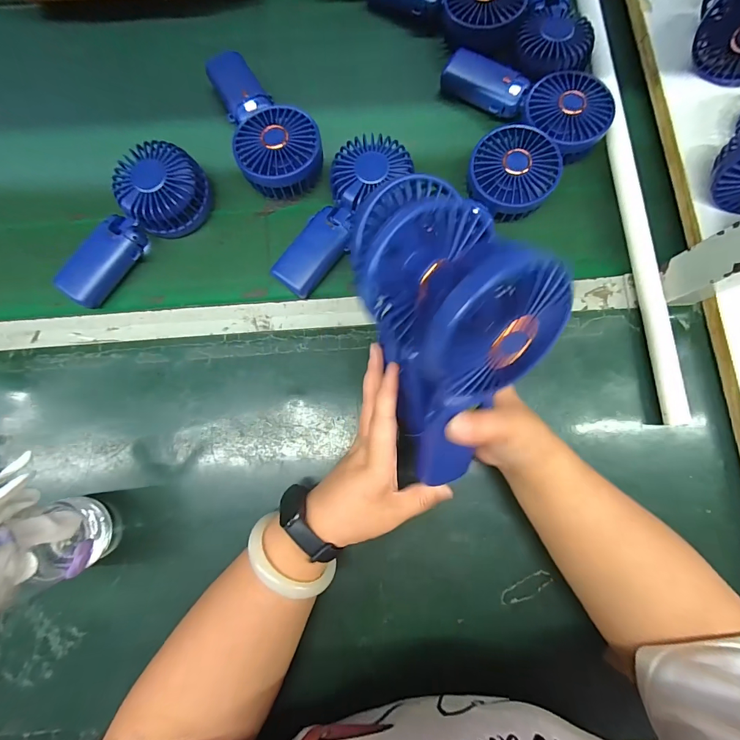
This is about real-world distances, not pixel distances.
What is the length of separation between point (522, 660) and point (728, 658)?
15.2cm

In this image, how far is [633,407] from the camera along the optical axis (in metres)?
0.360

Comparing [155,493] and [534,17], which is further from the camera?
[534,17]

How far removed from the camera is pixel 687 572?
273 millimetres

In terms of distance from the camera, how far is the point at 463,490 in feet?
1.149

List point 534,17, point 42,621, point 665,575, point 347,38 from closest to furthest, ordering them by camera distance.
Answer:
point 665,575, point 42,621, point 534,17, point 347,38

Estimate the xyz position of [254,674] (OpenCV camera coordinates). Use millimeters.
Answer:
(-84, 222, 267)

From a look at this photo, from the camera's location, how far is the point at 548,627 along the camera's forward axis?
33.3cm

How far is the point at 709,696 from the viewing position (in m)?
0.218

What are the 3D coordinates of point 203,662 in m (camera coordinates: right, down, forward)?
(-0.118, 0.207, 0.260)

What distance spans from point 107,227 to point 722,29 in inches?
25.46

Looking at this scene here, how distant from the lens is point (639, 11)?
0.407 m

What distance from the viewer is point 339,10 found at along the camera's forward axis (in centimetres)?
44.5

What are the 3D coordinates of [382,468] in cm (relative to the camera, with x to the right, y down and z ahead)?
(0.9, 7.3, 27.3)

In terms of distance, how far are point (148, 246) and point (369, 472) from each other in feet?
1.094

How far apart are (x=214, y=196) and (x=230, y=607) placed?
1.298ft

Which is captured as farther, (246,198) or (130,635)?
(246,198)

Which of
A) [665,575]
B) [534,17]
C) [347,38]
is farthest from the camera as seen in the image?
[347,38]

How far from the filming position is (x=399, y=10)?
0.427m

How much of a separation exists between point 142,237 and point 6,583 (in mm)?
305

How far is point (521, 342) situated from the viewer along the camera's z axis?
0.657 feet

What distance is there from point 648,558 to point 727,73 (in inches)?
19.15

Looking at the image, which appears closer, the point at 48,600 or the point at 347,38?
the point at 48,600
